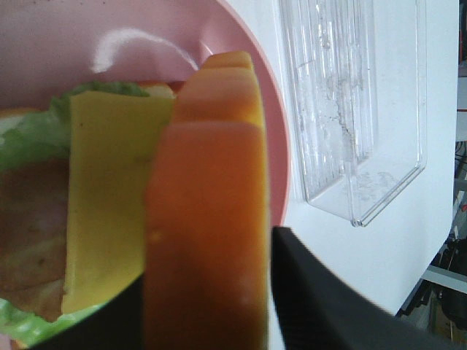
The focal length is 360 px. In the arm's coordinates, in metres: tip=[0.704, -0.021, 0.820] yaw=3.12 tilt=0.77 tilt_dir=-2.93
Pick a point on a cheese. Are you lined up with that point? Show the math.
Cheese: pixel (110, 183)
Spot straight below the gripper: (113, 195)
Gap right in the picture: about -0.017 m
Gap up in the picture: about 0.017 m
Picture right, in the arm's axes = (cos(yaw), sin(yaw)) = (cos(3.12), sin(3.12)) = (-1.000, 0.022)
Picture up, in the arm's axes = (-sin(yaw), cos(yaw)) = (-0.022, -1.000)
Move = gap right * picture right + gap up * picture up = -0.017 * (-1.000, 0.022) + 0.017 * (-0.022, -1.000) = (0.017, -0.017) m
Goal = tip + move = (0.704, -0.021) + (0.017, -0.017) = (0.721, -0.038) m
Length of the move = sqrt(0.017^2 + (-0.017)^2) = 0.024 m
Lined up (within 0.02 m)? 0.024 >= 0.02, so no
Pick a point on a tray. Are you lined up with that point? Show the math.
Tray: pixel (350, 109)
Spot straight below the gripper: (113, 195)
Gap right in the picture: about 0.235 m
Gap up in the picture: about 0.035 m
Picture right, in the arm's axes = (cos(yaw), sin(yaw)) = (cos(3.12), sin(3.12)) = (-1.000, 0.022)
Picture up, in the arm's axes = (-sin(yaw), cos(yaw)) = (-0.022, -1.000)
Move = gap right * picture right + gap up * picture up = 0.235 * (-1.000, 0.022) + 0.035 * (-0.022, -1.000) = (-0.236, -0.030) m
Goal = tip + move = (0.704, -0.021) + (-0.236, -0.030) = (0.468, -0.051) m
Length of the move = sqrt((-0.236)^2 + (-0.030)^2) = 0.238 m
Lined up (within 0.02 m)? 0.238 >= 0.02, so no
